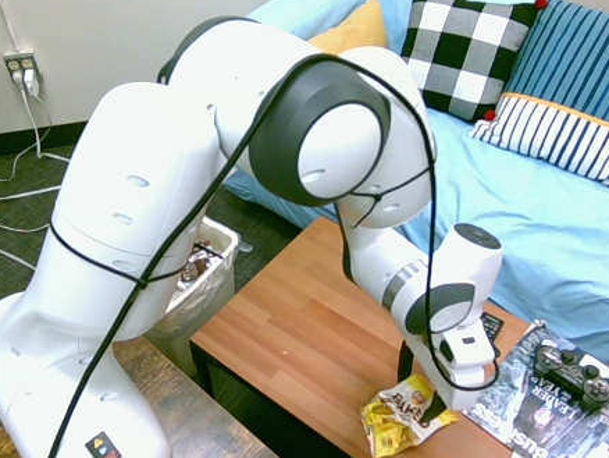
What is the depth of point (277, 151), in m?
0.355
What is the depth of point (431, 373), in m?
0.833
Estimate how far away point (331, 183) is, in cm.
37.3
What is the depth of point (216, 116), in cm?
40.7
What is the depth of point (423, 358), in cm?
85.5
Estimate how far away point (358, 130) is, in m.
0.360
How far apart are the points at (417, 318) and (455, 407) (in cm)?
18.8
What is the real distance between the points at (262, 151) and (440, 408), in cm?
64.1
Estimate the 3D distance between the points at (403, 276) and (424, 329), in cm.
7.2
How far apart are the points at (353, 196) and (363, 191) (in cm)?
2.0
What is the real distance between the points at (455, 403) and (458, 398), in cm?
0.9
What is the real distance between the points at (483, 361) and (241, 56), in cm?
56.3
